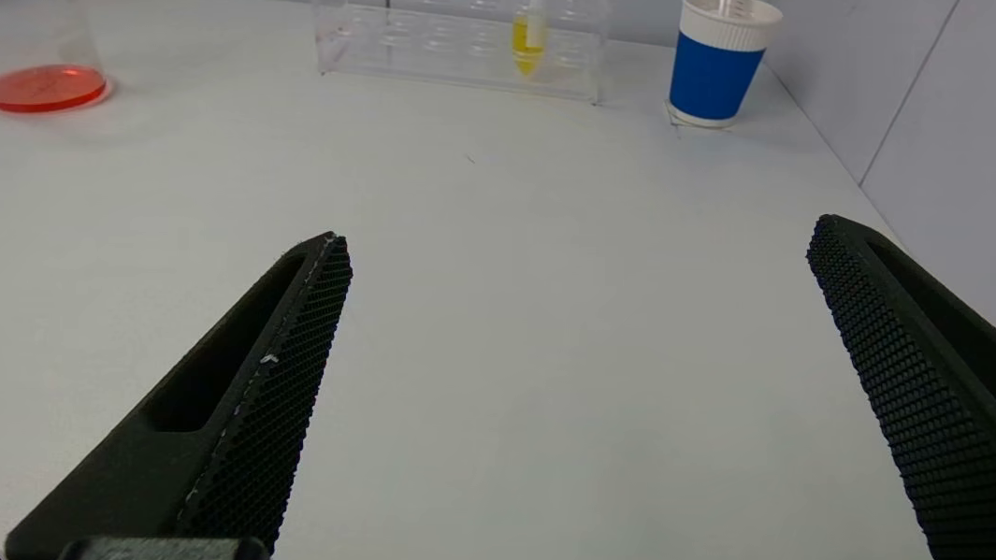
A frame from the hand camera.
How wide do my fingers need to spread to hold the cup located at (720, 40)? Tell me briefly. Close to 6.2 cm.
